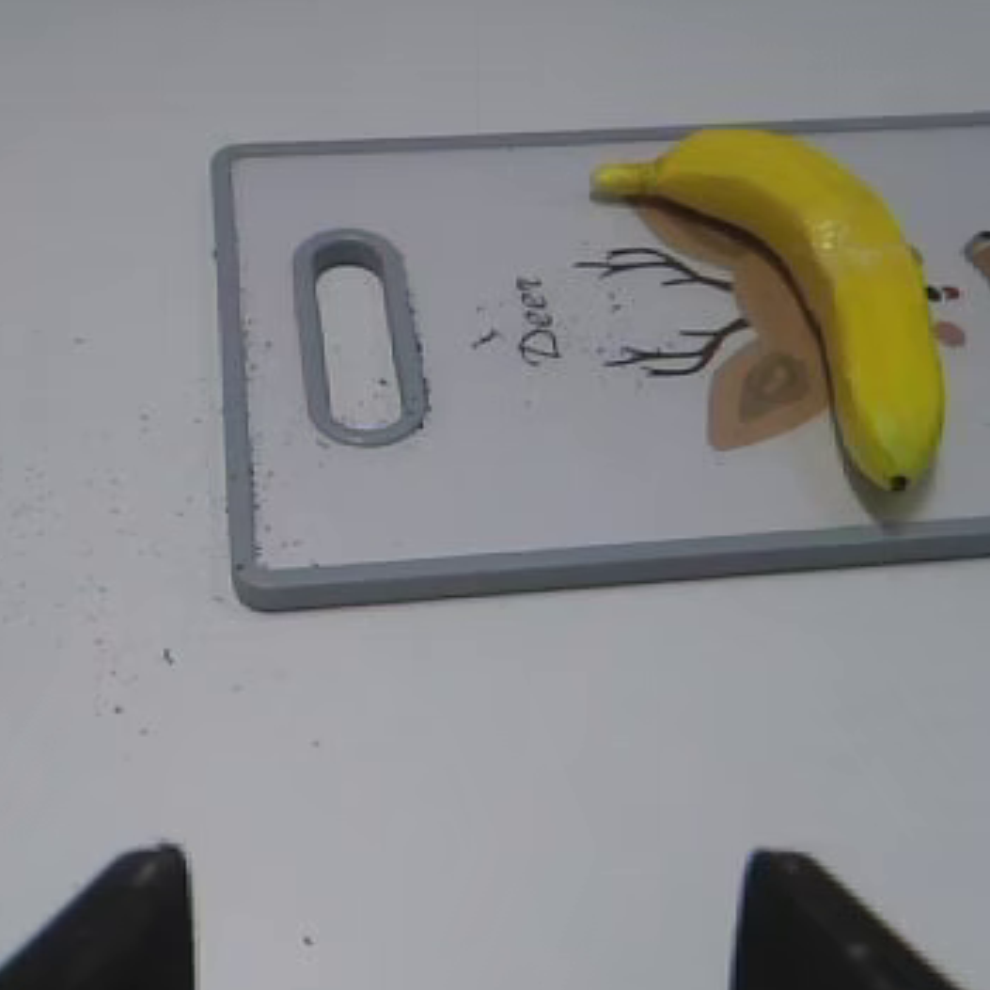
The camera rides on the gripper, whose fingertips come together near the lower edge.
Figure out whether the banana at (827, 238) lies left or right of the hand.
For the banana at (827, 238), it's right.
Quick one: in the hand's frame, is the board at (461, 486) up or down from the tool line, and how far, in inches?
Move the gripper 2.0 inches down.
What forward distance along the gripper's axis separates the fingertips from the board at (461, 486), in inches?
12.8 inches from the fingertips.
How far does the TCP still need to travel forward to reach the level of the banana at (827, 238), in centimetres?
Approximately 38.5 centimetres.
